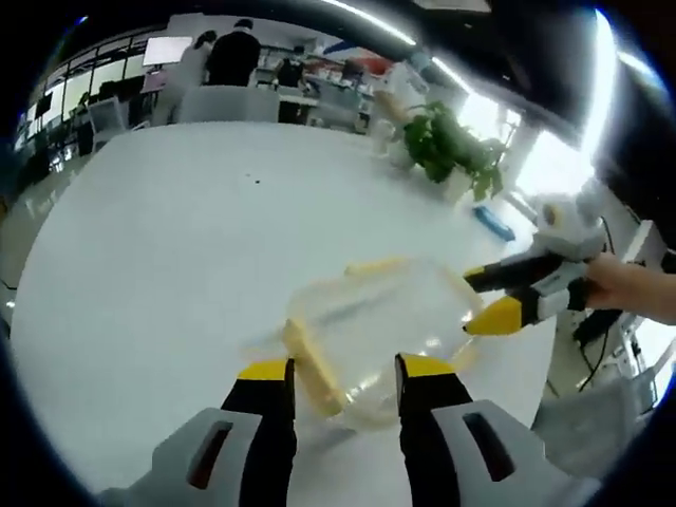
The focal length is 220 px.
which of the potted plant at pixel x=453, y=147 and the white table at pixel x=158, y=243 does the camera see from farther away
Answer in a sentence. The potted plant is farther.
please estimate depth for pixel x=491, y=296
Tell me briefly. Roughly 34.4 cm from the viewpoint.
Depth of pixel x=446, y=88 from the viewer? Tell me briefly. Maybe 379.7 cm.
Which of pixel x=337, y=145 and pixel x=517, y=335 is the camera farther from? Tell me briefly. Pixel x=337, y=145, by depth.
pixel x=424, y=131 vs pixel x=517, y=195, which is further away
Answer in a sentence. Pixel x=517, y=195 is further.
